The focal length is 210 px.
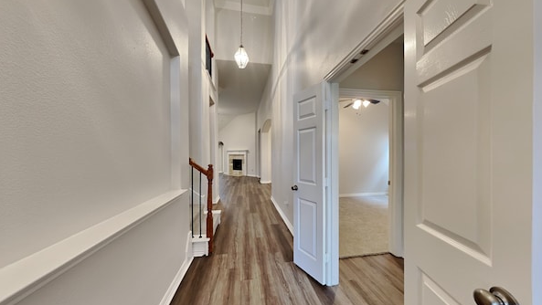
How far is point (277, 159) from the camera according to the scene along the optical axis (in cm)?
509

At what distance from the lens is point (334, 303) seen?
1.81m

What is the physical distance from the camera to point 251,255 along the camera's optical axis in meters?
2.68

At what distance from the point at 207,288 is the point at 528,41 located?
8.39ft

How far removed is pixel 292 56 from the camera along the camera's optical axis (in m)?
3.55

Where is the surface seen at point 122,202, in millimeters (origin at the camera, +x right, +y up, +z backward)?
(-891, -301, -1265)

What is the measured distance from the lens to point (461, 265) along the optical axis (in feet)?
2.13

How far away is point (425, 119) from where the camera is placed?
2.69 feet

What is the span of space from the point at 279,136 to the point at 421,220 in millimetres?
4051

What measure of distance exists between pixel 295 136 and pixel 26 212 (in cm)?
217

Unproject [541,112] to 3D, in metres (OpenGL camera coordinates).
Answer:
(0.62, 0.09, -0.46)

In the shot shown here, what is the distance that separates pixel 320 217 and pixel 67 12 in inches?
85.2

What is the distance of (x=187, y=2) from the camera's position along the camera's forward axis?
276cm

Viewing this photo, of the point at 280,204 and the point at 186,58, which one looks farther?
the point at 280,204

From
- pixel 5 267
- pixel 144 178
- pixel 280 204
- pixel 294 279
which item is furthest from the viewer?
pixel 280 204

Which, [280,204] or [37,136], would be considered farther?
[280,204]

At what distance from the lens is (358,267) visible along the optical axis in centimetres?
236

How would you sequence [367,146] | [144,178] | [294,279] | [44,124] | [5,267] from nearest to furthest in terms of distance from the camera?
[5,267] → [44,124] → [144,178] → [294,279] → [367,146]

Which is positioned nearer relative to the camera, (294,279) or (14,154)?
(14,154)

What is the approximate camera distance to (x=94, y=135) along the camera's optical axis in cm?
103

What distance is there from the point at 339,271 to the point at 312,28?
2.87 m

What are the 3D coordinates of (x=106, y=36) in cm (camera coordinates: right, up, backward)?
(-87, 61, -112)

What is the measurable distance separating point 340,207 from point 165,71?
448 centimetres
